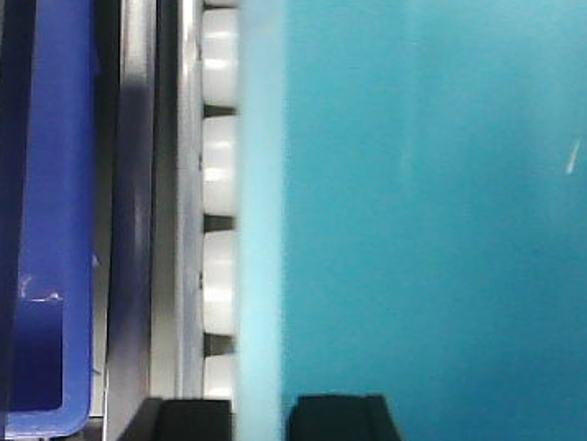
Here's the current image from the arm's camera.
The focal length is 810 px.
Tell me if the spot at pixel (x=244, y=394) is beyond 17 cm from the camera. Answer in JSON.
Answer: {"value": false}
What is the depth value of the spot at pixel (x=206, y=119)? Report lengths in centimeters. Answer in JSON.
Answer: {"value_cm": 29.6}
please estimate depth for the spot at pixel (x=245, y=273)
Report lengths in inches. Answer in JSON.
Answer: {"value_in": 3.7}
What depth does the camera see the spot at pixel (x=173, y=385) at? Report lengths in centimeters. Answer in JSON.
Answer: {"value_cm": 32.5}
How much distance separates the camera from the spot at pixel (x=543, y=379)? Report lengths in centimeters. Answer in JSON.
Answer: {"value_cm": 19.7}
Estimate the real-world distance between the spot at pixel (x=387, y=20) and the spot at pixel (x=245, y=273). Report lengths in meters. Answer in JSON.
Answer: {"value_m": 0.133}
